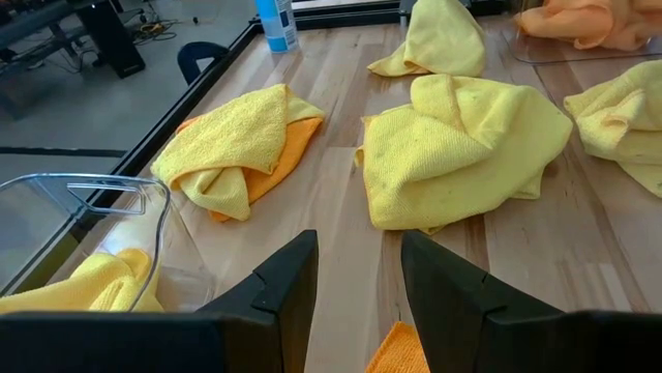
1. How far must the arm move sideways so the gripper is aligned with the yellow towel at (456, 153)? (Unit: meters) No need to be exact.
Right 0.09 m.
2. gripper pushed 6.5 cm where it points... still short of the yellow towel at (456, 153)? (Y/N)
Y.
